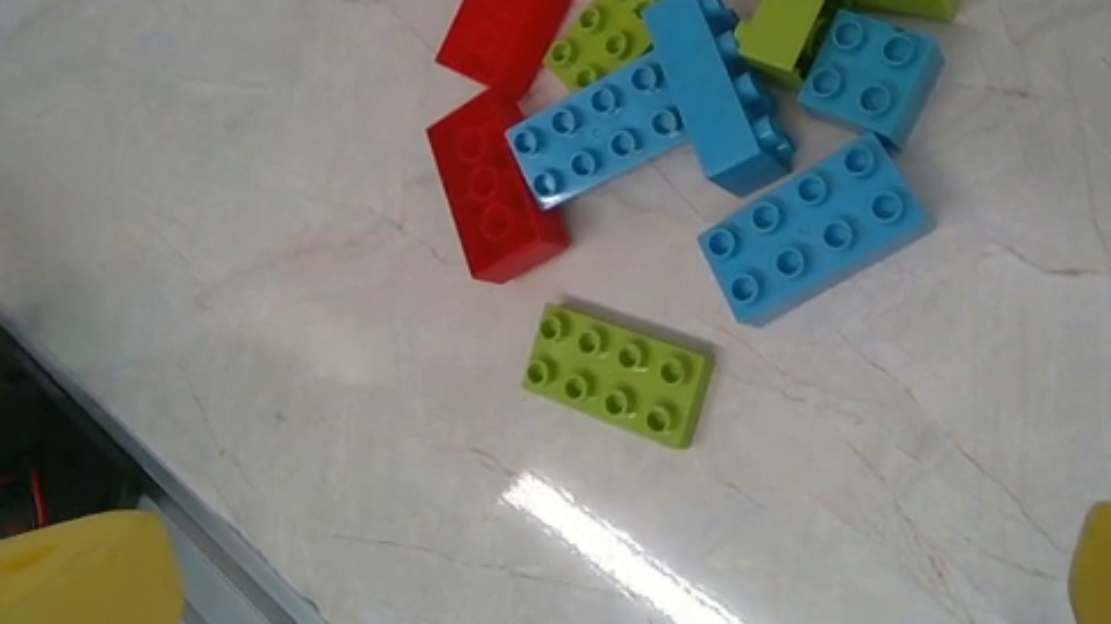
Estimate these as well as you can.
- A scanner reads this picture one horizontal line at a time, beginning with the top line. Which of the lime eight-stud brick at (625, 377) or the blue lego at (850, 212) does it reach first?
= the blue lego
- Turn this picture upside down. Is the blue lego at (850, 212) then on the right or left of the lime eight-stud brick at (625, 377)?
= left
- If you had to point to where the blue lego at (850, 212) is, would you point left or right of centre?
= right
